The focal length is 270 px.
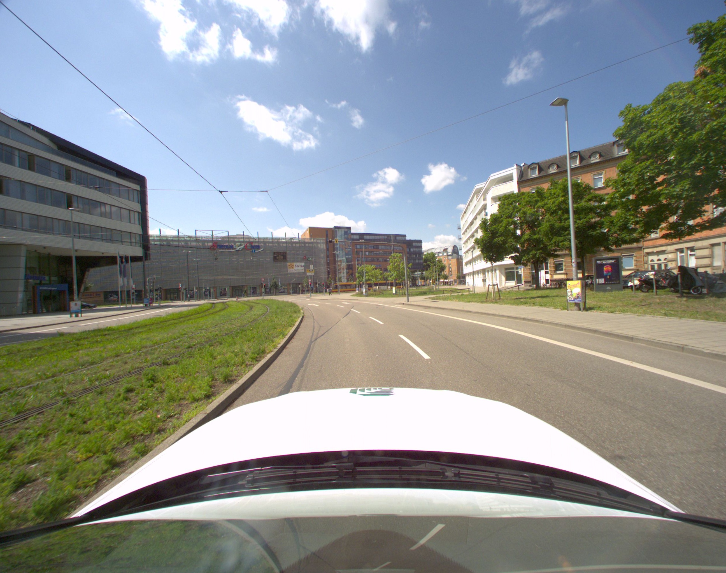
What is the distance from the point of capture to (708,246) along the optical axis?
86.1 feet

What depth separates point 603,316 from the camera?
941 cm

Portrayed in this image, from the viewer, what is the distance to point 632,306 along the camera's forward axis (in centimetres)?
1110

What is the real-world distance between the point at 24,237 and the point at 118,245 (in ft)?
42.3

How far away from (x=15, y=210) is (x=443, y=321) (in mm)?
48919

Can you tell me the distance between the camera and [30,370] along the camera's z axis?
577cm

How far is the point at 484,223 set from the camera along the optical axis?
61.9 feet

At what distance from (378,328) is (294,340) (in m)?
3.46

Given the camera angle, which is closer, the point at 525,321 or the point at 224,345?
the point at 224,345

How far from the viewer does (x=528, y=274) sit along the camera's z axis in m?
41.4

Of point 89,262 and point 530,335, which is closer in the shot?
point 530,335

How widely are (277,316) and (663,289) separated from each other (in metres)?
22.9

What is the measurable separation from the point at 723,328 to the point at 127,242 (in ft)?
205

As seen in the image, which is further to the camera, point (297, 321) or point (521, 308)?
point (521, 308)

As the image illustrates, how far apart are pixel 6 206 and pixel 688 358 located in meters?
54.2

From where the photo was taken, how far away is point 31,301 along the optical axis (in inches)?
1585

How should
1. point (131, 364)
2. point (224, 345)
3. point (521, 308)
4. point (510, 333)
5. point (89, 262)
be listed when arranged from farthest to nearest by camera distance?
point (89, 262)
point (521, 308)
point (510, 333)
point (224, 345)
point (131, 364)

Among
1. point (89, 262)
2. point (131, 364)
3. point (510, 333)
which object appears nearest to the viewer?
point (131, 364)

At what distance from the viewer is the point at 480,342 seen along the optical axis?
7.11 m

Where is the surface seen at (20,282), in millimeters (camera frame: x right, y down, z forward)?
(-40819, -268, 31849)

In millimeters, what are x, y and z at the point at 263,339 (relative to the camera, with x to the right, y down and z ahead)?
(-3043, 1579, 7942)

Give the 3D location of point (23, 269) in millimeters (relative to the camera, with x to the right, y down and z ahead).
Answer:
(-40792, -1871, 32191)

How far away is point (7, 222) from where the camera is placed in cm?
3067
